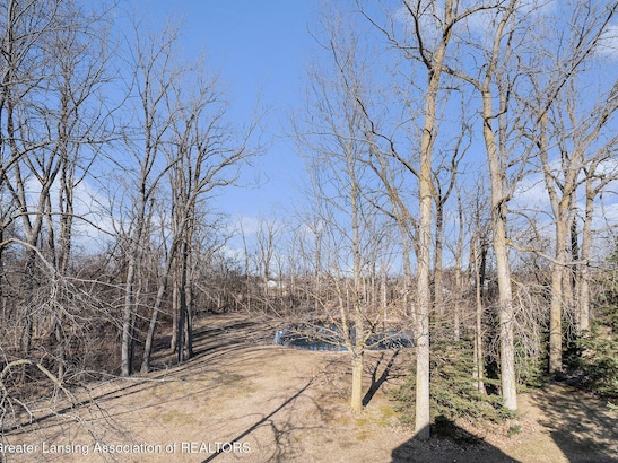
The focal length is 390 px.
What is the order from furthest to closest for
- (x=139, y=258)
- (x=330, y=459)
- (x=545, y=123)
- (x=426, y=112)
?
1. (x=545, y=123)
2. (x=426, y=112)
3. (x=330, y=459)
4. (x=139, y=258)

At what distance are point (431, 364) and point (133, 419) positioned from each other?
647 cm

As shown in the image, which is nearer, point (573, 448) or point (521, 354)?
point (573, 448)

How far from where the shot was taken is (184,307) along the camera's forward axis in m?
13.8

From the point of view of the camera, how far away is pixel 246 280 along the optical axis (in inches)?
1338

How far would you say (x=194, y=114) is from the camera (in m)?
13.9

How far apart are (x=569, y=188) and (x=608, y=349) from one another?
4632 mm

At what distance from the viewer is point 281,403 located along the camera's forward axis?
360 inches

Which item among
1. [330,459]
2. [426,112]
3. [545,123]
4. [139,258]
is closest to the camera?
[139,258]

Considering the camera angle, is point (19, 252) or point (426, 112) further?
point (426, 112)

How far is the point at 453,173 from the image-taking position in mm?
13807

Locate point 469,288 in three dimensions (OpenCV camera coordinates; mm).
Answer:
(4312, 1532, 10492)

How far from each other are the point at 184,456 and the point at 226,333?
12794mm

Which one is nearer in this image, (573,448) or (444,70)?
(573,448)

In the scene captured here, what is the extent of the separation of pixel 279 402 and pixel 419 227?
5159 millimetres

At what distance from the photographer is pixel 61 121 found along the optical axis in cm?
493

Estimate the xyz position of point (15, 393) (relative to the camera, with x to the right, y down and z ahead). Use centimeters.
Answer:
(-460, 254, 632)

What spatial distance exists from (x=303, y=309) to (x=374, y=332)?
3.48 metres

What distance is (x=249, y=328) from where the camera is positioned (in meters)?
21.1

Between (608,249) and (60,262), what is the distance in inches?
517

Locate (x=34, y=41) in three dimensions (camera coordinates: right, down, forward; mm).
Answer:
(-3027, -2102, 4418)

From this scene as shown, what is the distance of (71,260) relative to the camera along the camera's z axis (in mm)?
8969

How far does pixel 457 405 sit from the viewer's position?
7.90 metres
